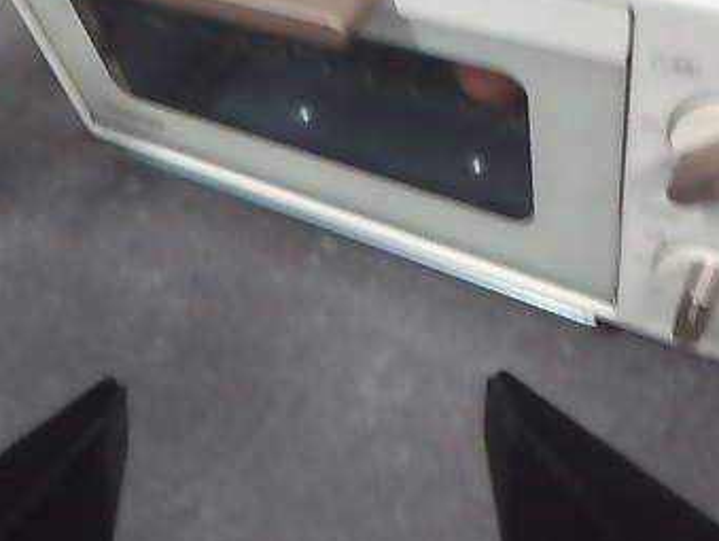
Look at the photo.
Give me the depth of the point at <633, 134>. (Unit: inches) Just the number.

12.0

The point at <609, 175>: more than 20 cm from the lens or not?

yes

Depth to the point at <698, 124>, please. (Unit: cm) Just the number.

28.5

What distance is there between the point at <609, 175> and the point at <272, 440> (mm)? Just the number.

188

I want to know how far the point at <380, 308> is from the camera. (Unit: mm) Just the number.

454

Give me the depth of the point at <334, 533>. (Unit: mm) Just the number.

398

